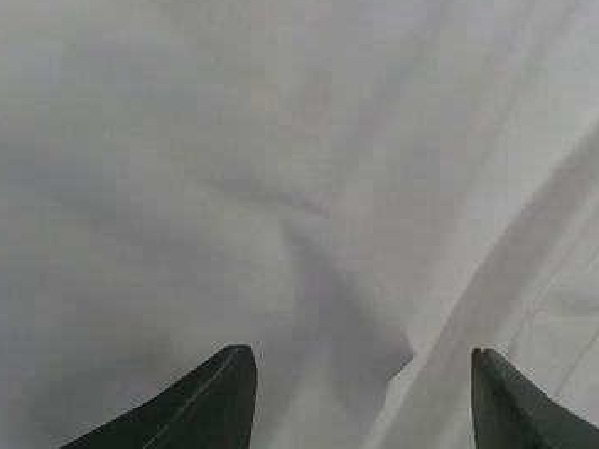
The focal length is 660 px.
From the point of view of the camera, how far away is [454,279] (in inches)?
8.16

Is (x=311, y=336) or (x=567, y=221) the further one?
(x=567, y=221)

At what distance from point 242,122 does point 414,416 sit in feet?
0.360

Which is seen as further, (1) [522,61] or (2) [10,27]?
(1) [522,61]

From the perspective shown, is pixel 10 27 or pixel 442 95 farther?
pixel 442 95

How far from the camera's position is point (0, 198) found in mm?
160

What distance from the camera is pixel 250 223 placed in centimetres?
18.1

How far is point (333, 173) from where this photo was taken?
7.34 inches

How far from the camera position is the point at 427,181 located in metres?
0.198

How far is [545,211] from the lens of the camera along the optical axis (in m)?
0.215

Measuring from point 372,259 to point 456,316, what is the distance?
0.038 m

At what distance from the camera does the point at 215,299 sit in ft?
0.595

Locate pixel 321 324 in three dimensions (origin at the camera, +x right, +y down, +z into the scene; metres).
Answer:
(0.007, 0.030, 0.194)

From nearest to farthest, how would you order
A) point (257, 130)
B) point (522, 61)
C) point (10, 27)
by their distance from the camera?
1. point (10, 27)
2. point (257, 130)
3. point (522, 61)

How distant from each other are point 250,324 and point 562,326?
0.117 meters

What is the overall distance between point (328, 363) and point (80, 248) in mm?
77

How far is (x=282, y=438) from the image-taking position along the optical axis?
19.6 centimetres

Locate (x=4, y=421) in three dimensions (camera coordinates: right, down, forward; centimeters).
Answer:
(-7.1, 4.8, 16.9)

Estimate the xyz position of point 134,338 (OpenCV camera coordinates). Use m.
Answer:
(-0.042, 0.030, 0.176)

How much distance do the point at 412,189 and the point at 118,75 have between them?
0.086m

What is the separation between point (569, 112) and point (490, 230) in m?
0.049

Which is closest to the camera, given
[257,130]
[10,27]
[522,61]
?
[10,27]

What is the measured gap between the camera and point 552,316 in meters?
0.225
